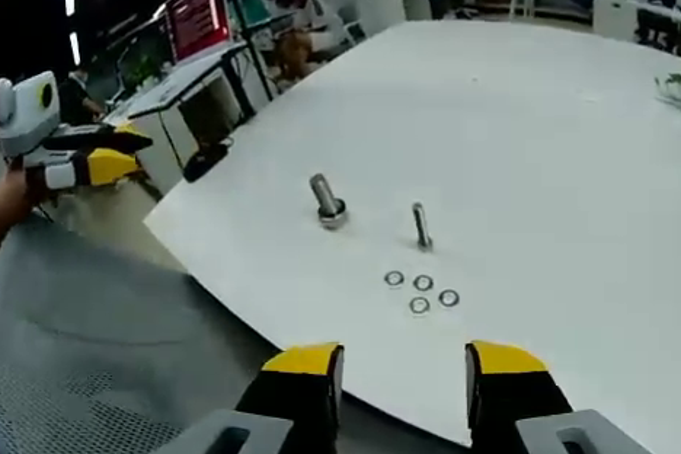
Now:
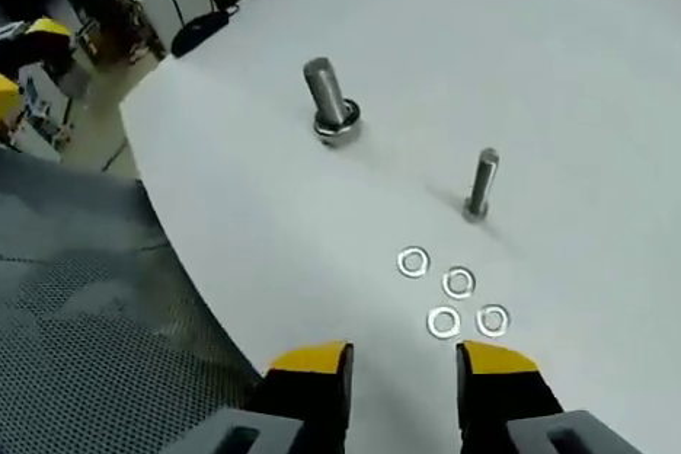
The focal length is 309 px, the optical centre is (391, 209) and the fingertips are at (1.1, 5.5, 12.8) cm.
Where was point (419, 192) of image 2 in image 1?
[390, 243]
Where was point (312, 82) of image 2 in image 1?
[315, 189]
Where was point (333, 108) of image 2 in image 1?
[329, 204]
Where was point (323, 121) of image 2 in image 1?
[324, 213]
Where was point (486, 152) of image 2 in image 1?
[415, 203]
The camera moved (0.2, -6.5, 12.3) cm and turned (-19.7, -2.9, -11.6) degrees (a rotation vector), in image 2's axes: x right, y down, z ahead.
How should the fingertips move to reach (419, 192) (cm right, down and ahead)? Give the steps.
In image 1: (390, 243)
Lens distortion: small
Corrected for the turn = (390, 243) rotated by (19.7, 2.9, 11.6) degrees = (410, 137)
Shift in y = 137 - 192 = -55 px
Pixels from centre = 137 - 209 = -72 px
Depth = (focal length × move down - pixels from centre × move ahead) / shift = (309 × (-6.5) - (-72) × 12.3) / (-55) = (-2008.5 - (-885.6)) / (-55) = -1122.9 / (-55) = 20.4 cm
Right of the camera = (x - centre x) × depth / focal length = (419 - 391) × 20.4 / 309 = 1.8 cm
Down from the camera = (y - centre y) × depth / focal length = (192 - 209) × 20.4 / 309 = -1.1 cm
Offset = (right, down, depth) - fingertips = (1.8, -1.1, 20.4) - (1.1, 5.5, 12.8) = (0.7, -6.6, 7.6) cm
Between the fingers? no
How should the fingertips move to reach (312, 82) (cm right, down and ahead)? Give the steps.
In image 1: (315, 189)
Lens distortion: too large to triangulate
Estimated depth ≈ 17.8 cm
Right of the camera ≈ -5.0 cm
Down from the camera ≈ -8.0 cm
Offset = (right, down, depth) - fingertips = (-5.0, -8.0, 17.8) - (1.1, 5.5, 12.8) = (-6.1, -13.5, 5.0) cm
Between the fingers? no
